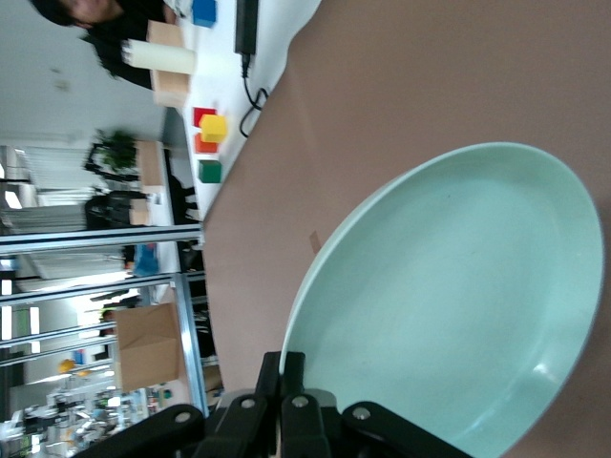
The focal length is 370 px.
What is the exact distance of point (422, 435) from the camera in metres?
0.098

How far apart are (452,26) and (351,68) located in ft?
0.451

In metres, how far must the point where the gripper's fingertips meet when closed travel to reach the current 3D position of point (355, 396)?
0.038

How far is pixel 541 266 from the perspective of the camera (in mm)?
185

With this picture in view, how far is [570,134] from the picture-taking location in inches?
9.60

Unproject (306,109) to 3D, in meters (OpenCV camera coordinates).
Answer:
(-0.002, -0.174, 0.520)

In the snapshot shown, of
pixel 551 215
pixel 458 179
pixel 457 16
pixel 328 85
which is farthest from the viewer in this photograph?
pixel 328 85

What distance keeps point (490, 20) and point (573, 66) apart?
78 millimetres

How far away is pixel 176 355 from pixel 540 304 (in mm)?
1563

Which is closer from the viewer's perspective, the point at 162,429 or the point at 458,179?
the point at 162,429

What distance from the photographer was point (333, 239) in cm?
14.0

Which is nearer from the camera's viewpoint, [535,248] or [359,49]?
[535,248]

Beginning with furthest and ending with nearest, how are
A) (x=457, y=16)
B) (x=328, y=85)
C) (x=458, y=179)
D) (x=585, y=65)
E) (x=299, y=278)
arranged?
(x=299, y=278) → (x=328, y=85) → (x=457, y=16) → (x=585, y=65) → (x=458, y=179)

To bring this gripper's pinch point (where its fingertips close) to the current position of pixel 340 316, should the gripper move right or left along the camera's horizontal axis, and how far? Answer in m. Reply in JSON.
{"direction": "right", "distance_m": 0.024}

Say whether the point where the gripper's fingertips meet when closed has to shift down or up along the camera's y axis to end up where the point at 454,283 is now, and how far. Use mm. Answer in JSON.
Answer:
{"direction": "up", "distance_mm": 38}

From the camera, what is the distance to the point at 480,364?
0.646 ft

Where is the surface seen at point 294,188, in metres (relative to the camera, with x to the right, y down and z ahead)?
(-0.022, -0.069, 0.571)

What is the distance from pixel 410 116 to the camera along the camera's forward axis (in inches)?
14.17

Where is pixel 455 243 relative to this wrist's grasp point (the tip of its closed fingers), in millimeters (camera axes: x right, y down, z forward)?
(76, -57, 1)

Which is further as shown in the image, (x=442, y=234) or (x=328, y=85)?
(x=328, y=85)

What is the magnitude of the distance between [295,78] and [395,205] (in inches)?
17.70

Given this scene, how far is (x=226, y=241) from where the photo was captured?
2.861 ft

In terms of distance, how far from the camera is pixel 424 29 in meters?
0.336

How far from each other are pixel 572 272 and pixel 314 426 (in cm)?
16.2

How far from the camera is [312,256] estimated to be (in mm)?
544

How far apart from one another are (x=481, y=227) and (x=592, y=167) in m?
0.131

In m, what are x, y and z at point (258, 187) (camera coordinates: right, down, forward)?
(-0.093, -0.085, 0.689)
